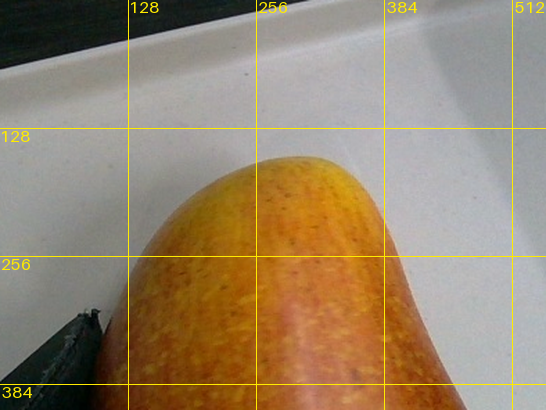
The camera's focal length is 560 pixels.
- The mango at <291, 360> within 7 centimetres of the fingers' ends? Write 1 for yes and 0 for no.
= 1
